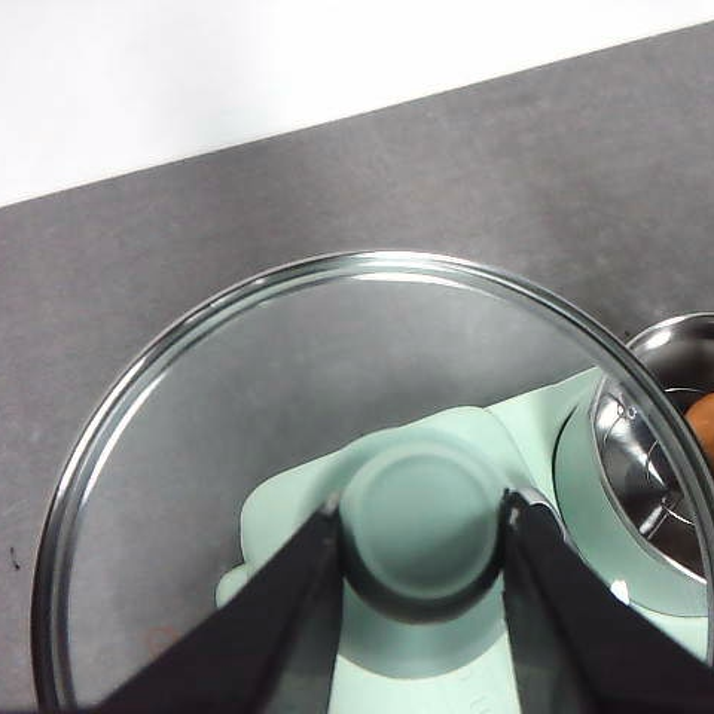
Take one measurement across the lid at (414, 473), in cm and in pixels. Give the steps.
Actual size ≈ 15.1 cm
Edges: (60, 485), (703, 464)
Apparent size = sqrt((703 - 60)^2 + (485 - 464)^2) = 643 px
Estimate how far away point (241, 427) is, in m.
0.48
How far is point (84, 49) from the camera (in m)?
0.45
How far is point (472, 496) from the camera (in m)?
0.11
